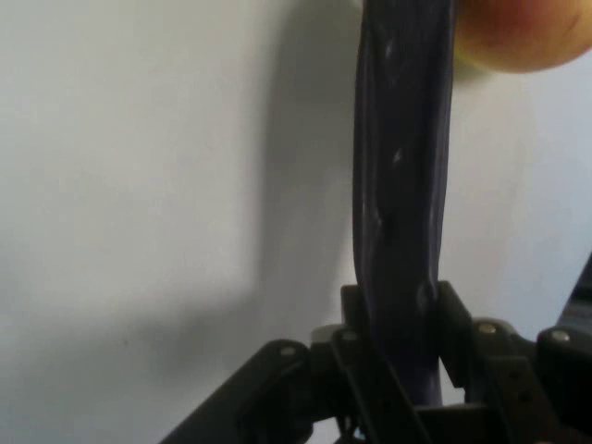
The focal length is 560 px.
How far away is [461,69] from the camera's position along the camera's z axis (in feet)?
0.91

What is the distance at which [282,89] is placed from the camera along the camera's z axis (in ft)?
0.81

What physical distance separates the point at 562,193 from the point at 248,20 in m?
0.19

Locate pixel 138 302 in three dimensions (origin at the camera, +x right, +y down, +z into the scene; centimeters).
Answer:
(-6.3, 3.3, 22.4)

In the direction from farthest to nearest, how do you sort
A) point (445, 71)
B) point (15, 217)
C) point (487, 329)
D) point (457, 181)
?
point (457, 181) → point (15, 217) → point (445, 71) → point (487, 329)

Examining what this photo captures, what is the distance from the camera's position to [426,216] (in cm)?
16.6

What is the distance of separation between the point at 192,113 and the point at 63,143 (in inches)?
2.02

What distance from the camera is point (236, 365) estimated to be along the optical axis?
238 millimetres

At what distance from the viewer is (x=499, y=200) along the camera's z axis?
28.6 cm

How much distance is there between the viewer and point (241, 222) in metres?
0.24

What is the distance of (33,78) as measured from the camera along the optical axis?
0.21 metres

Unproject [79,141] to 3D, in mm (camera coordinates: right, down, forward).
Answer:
(-84, -31, 217)

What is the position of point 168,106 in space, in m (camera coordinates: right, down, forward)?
(-0.052, -0.047, 0.229)

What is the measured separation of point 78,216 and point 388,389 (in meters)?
0.15

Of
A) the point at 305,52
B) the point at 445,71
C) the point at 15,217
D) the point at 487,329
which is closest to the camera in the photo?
the point at 487,329

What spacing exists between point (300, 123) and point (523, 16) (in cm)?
9.7

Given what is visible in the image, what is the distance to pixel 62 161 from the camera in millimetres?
215

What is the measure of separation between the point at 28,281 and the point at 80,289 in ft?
0.06

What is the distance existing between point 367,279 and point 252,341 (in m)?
0.09

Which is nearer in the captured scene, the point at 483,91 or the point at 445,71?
the point at 445,71

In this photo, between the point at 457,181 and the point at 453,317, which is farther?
the point at 457,181

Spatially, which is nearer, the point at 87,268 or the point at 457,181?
the point at 87,268

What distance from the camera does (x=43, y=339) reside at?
213 mm
